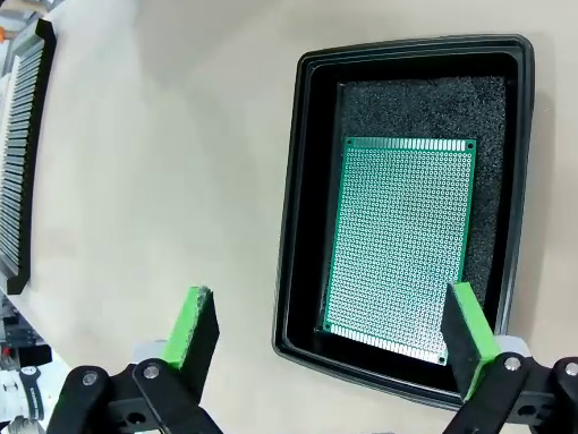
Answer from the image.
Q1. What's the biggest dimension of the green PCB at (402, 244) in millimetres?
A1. Roughly 123 mm.

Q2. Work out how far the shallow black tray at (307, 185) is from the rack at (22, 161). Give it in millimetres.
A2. Roughly 596 mm.

